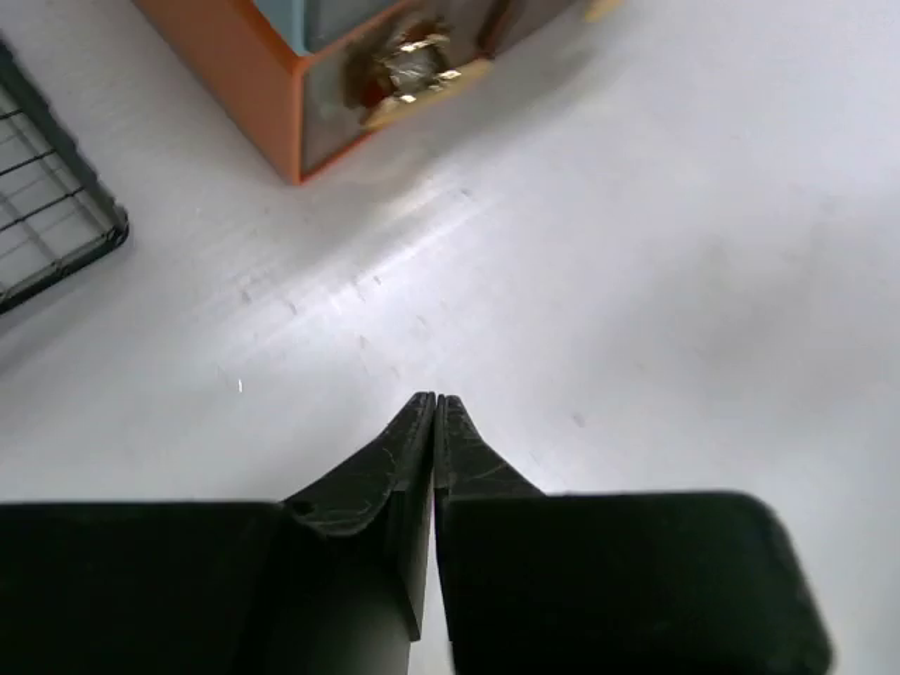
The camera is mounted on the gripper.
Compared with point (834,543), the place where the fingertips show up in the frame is higher.
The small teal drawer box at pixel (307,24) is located 92 millimetres from the end effector's fingertips.
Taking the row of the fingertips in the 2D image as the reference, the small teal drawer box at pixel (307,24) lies above it.
